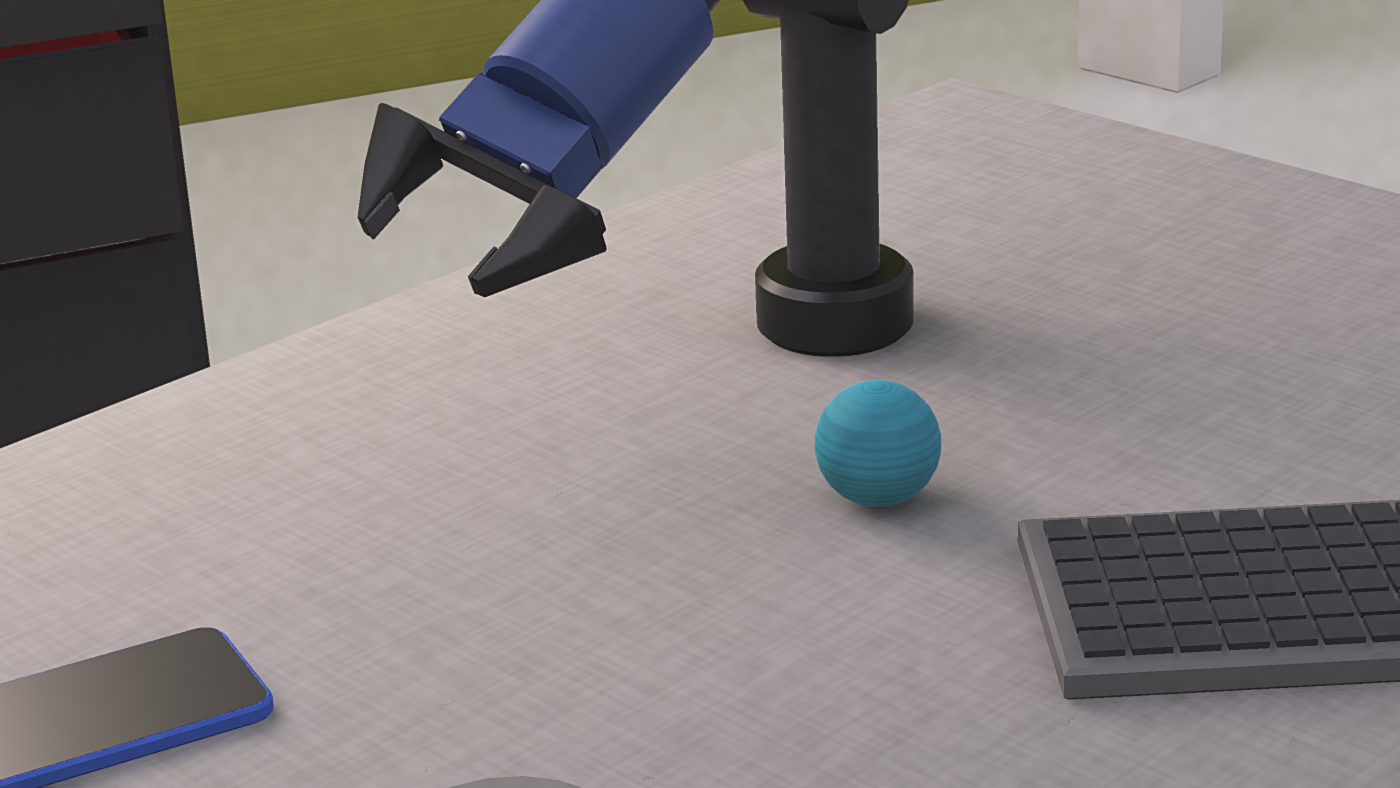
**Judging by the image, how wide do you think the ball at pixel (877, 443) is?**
0.06 metres.

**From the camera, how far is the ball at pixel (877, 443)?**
1.21 metres.

